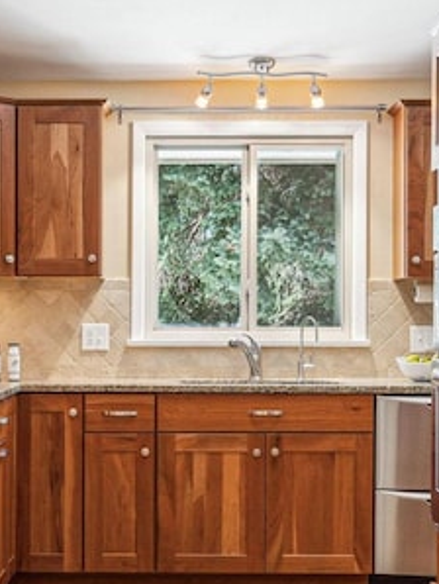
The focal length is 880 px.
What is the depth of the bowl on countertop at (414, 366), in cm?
409.0
